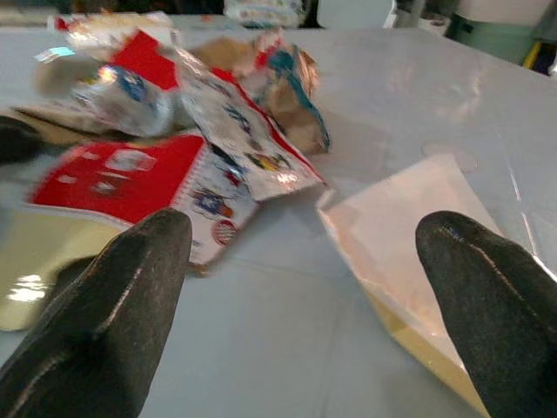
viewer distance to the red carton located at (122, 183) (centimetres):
19.3
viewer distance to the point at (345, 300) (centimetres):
17.9
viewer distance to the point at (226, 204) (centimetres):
19.7
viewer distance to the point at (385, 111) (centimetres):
37.6
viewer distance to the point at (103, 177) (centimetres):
19.6
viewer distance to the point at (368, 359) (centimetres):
15.6
